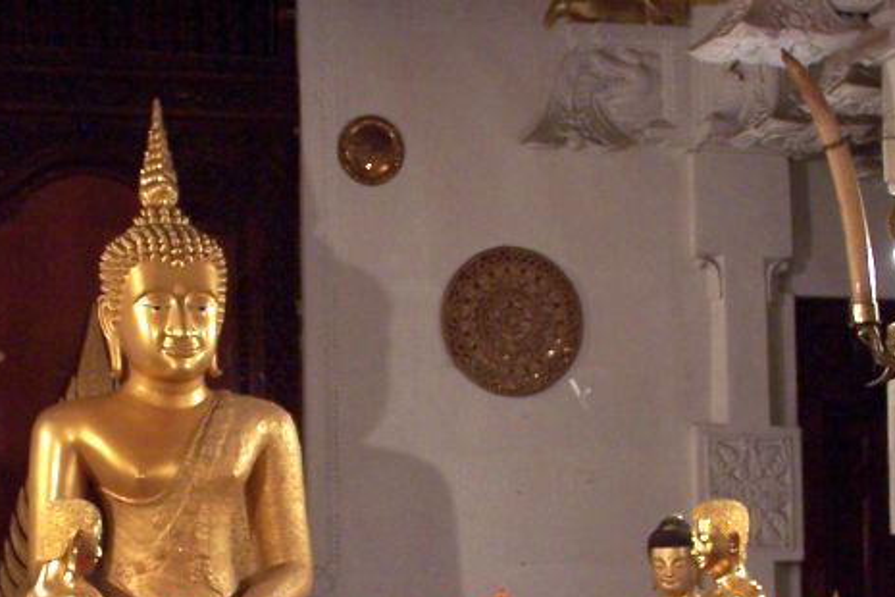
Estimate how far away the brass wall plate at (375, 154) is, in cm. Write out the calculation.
Endpoints: (371, 114), (371, 187)
Physical size ≈ 28.3 cm
Size in pixels = 187 − 114 = 73 px
Focal length ≈ 2740 px
Depth = focal length × physical size / size in pixels = 2740 × 28.3 / 73 = 1062.2 cm
